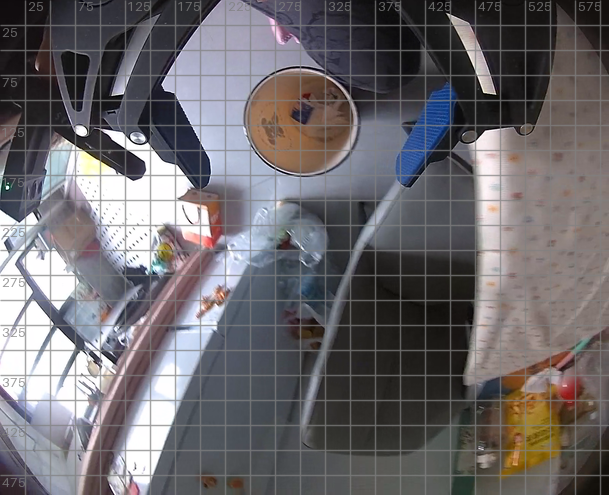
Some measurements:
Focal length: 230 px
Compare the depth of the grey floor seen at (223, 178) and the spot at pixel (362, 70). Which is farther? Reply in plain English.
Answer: Of the two, the grey floor seen at (223, 178) and the spot at pixel (362, 70), the farther is the grey floor seen at (223, 178).
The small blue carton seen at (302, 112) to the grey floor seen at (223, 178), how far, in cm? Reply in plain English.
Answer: Taking depth into account, the small blue carton seen at (302, 112) and the grey floor seen at (223, 178) are 56.9 cm apart.
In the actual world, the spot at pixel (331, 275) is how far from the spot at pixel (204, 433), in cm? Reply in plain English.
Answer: The Euclidean distance from the spot at pixel (331, 275) to the spot at pixel (204, 433) measures 85.7 cm.
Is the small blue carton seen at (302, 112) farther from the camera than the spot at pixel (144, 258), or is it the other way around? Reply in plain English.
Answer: Comparing the small blue carton seen at (302, 112) with the spot at pixel (144, 258), the object at greater depth is the spot at pixel (144, 258).
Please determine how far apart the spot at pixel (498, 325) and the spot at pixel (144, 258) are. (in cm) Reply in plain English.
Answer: The spot at pixel (144, 258) lies at a distance from the spot at pixel (498, 325) of about 216.2 cm.
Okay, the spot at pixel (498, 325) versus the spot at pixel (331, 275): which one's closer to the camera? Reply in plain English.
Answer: The spot at pixel (498, 325) and the spot at pixel (331, 275) differ in depth, and the closer of them is the spot at pixel (498, 325).
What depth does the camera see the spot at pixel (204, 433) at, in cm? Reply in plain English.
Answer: The distance between the camera and the spot at pixel (204, 433) comes out to 53.2 cm.
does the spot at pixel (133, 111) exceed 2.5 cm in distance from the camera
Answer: Yes.
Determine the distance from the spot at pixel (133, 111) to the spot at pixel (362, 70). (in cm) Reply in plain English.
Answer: Going straight from the spot at pixel (133, 111) to the spot at pixel (362, 70) covers 33.4 cm.
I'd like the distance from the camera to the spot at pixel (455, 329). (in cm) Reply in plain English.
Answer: From the viewpoint of this photo, the spot at pixel (455, 329) is 57.0 cm away.
